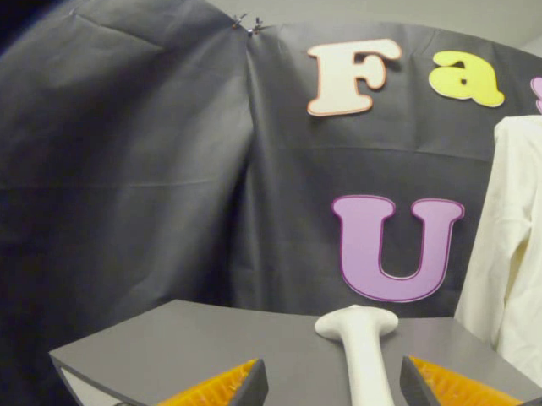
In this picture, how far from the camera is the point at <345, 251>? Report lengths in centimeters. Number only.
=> 62.5
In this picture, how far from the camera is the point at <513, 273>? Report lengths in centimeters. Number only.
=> 22.6
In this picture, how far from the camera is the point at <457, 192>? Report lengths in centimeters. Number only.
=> 52.6
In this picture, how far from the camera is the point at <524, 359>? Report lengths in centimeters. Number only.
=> 17.4
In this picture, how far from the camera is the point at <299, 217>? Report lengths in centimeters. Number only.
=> 66.4
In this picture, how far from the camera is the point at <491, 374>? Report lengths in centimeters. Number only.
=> 15.1
